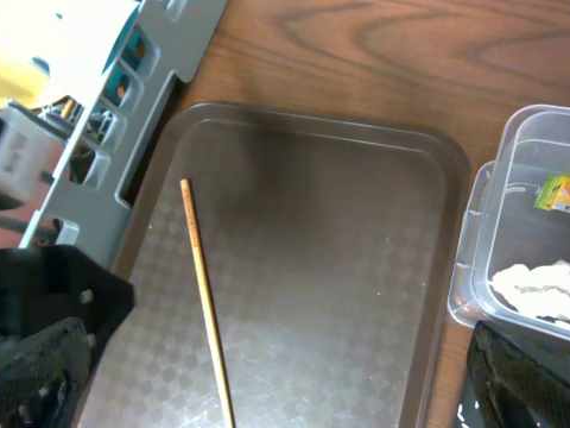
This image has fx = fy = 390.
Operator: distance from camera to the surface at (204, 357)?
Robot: Depth: 338 mm.
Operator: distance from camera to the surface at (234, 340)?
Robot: Depth: 337 mm.
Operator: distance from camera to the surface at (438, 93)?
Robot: Depth: 361 mm.
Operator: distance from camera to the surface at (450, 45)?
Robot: Depth: 371 mm.
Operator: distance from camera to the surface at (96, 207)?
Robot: Depth: 348 mm.
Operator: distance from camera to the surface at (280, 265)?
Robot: Depth: 347 mm.
